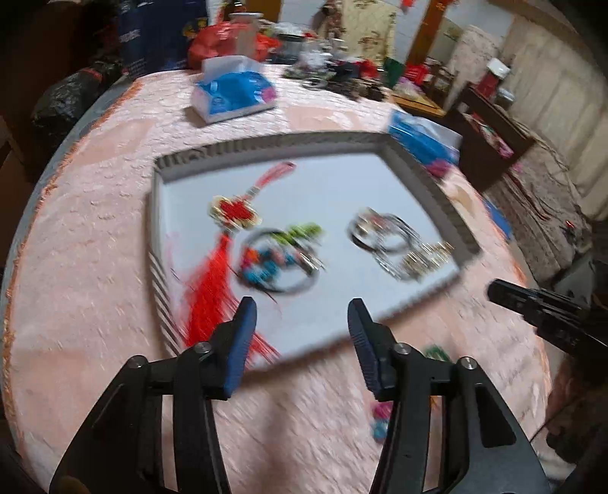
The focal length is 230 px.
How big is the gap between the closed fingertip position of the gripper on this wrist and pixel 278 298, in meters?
0.066

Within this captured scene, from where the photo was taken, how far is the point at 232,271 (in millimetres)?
198

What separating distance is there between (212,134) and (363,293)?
296 millimetres

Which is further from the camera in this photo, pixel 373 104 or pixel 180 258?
pixel 373 104

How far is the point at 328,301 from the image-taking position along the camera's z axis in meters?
0.200

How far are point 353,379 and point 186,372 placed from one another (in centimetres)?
14.9

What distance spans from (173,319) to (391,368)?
0.503 ft

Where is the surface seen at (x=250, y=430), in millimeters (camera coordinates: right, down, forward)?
(-38, 137, 135)

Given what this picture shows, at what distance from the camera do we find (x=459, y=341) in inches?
7.84

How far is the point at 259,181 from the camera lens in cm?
25.7

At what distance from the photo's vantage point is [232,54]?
41.5 cm

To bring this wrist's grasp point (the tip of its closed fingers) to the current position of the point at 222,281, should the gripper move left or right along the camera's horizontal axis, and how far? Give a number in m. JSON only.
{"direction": "left", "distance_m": 0.066}

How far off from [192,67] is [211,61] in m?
0.323

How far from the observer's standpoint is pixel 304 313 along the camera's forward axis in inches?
7.52

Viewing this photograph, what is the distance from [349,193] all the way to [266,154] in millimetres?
112

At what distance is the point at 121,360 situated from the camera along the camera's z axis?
0.137 metres

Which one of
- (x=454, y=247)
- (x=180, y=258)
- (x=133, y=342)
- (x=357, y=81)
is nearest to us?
(x=133, y=342)

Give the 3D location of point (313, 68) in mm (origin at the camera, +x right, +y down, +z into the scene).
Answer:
(32, -452, 459)

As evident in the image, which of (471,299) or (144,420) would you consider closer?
(144,420)

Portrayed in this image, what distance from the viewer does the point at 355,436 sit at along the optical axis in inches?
5.59

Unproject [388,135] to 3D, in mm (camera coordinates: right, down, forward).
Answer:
(135, -175, 314)

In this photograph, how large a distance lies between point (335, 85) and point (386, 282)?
0.496 meters

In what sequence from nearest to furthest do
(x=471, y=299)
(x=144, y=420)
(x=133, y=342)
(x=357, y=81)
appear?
(x=144, y=420)
(x=133, y=342)
(x=471, y=299)
(x=357, y=81)

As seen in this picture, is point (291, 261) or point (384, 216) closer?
point (291, 261)

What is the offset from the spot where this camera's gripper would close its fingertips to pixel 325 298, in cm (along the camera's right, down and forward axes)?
(2.2, 0.9, 7.1)

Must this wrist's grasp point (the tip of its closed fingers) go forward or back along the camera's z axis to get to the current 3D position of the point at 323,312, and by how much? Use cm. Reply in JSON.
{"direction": "forward", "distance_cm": 6.4}

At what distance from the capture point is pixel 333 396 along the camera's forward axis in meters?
0.159
